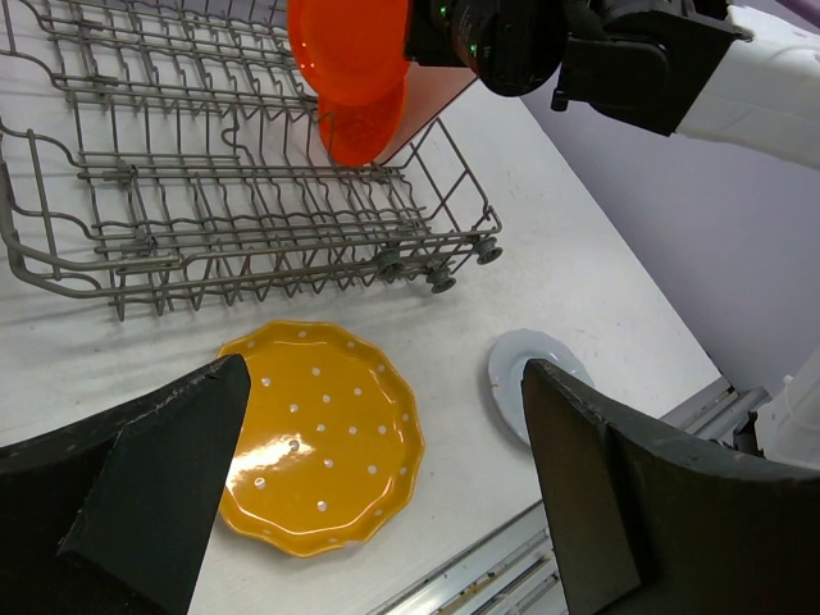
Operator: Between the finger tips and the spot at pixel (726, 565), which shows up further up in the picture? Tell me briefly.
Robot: In the picture, the finger tips appear further up.
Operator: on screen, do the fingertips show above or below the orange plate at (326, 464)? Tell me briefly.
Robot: In the 2D image, the fingertips are above the orange plate at (326, 464).
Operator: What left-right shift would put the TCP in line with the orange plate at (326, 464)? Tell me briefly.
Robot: 5.6 cm left or so.
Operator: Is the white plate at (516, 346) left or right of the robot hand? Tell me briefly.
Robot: Looks like right.
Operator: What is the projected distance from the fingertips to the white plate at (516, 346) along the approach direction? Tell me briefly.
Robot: 24.8 cm from the fingertips.
